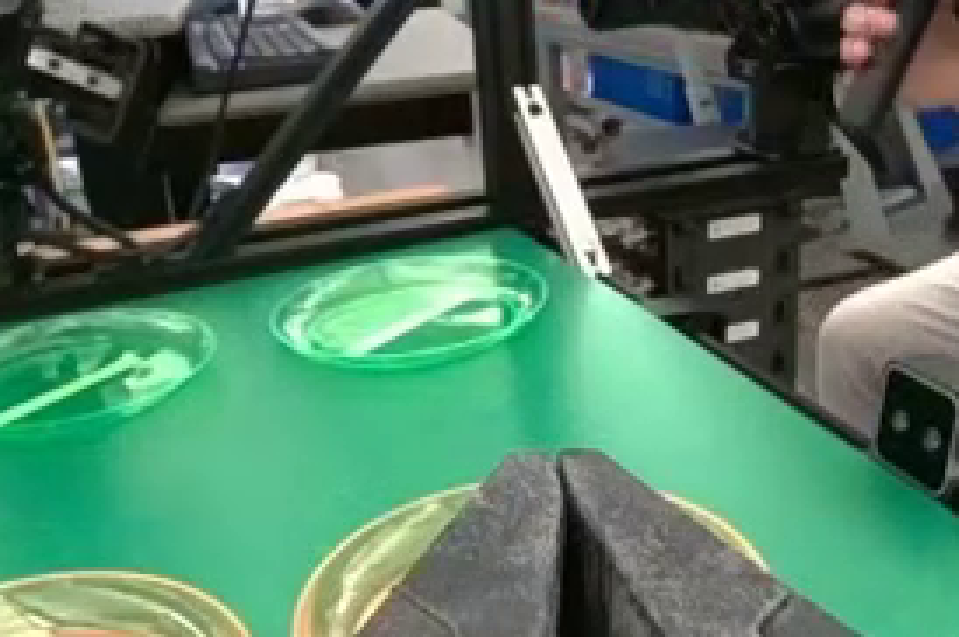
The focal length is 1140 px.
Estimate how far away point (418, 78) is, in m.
1.002
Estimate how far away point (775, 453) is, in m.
0.480
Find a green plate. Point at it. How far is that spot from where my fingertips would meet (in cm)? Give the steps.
Where the fingertips would meet: at (561, 517), depth ≈ 11.0 cm
Green plate: at (397, 313), depth ≈ 66.5 cm
Ahead = object depth - fingertip depth = 66.5 - 11.0 = 55.5 cm
Right of the fingertips ≈ -4.5 cm
Down from the fingertips ≈ -2.2 cm
Distance = √(ahead² + right² + down²) = √(55.5² + (-4.5)² + (-2.2)²) = 55.7 cm
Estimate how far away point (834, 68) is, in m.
0.860
